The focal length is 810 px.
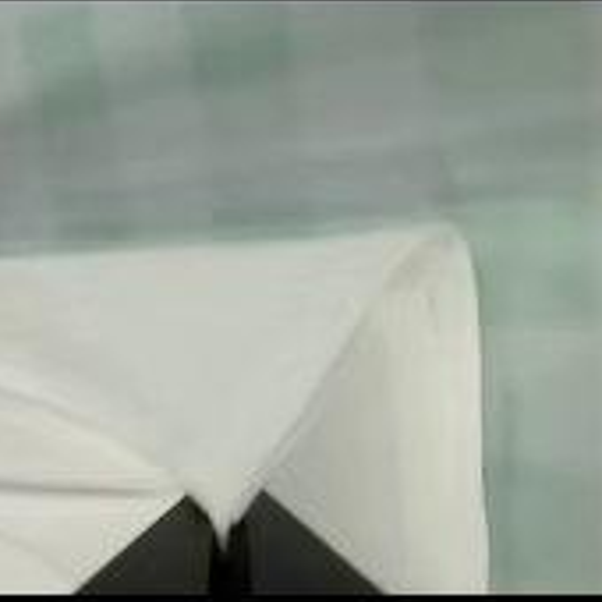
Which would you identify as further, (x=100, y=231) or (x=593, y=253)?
(x=100, y=231)

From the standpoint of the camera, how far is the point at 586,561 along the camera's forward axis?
0.23 m

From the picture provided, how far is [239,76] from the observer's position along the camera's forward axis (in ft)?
0.83

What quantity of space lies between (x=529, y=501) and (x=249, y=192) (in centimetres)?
12.6

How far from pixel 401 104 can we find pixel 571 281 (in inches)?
2.55

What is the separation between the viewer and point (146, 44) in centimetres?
26.9

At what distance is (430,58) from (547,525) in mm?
134

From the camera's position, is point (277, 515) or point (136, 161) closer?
point (277, 515)

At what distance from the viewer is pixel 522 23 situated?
0.21 metres

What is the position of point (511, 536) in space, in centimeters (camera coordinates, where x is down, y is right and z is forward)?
(7.0, 6.2, 24.5)

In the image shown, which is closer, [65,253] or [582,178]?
[582,178]

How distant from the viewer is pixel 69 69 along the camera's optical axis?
0.954ft

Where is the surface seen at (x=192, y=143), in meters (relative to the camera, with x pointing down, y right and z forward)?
(-0.052, -0.036, 0.269)

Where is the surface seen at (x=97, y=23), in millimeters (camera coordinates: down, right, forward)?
(-96, -70, 278)

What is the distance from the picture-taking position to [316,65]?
0.24m

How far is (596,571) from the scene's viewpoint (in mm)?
234

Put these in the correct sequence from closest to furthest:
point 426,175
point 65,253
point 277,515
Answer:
point 277,515 → point 426,175 → point 65,253

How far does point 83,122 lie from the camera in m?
0.29

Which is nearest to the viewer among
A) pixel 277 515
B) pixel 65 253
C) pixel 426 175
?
pixel 277 515

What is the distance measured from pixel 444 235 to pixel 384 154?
0.03 metres

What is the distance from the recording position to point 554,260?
21.7 centimetres

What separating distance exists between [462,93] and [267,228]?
7.4cm

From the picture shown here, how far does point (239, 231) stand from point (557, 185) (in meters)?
0.10
